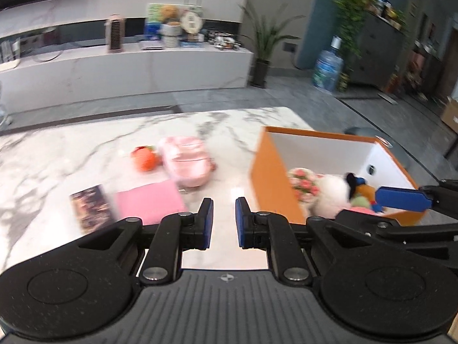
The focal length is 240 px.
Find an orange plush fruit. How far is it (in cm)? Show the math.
Location: (144, 158)
Edge pixels: (142, 146), (150, 171)
Size in the image = √((150 − 142)² + (171 − 146)²) = 26 px
True size ≈ 4.8 cm
Depth = focal length × true size / size in the image = 240 × 4.8 / 26 = 44.3 cm
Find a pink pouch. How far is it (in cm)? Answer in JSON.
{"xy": [186, 160], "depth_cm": 42.1}
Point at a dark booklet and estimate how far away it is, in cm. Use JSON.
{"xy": [92, 208], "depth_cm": 31.5}
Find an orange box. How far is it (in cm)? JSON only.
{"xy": [269, 169], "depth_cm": 37.7}
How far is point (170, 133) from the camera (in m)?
0.545
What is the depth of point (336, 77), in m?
2.160
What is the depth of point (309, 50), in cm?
229.9
